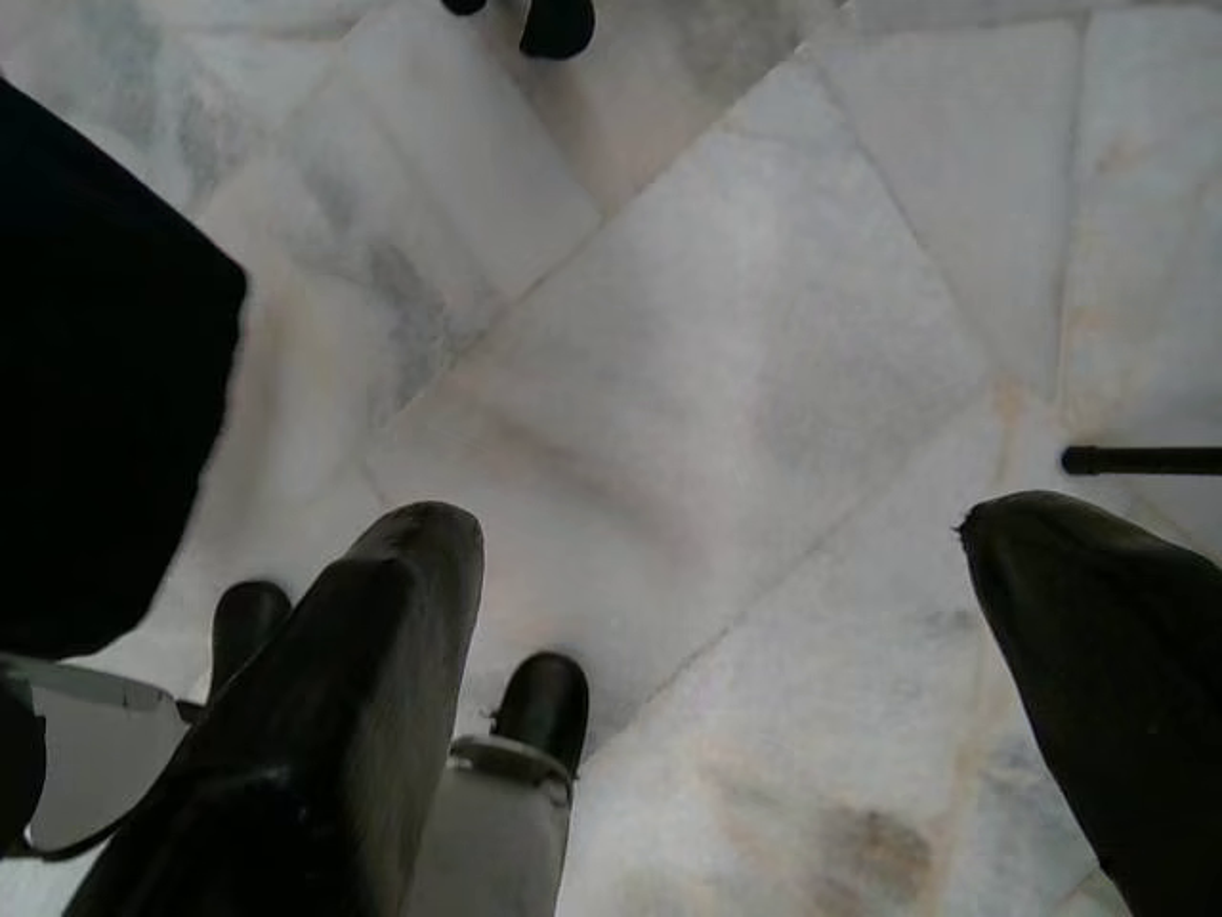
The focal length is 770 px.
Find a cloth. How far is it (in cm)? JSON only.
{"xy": [1104, 612], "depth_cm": 7.2}
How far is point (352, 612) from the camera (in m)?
0.068
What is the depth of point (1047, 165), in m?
0.650
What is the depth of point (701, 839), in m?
0.629
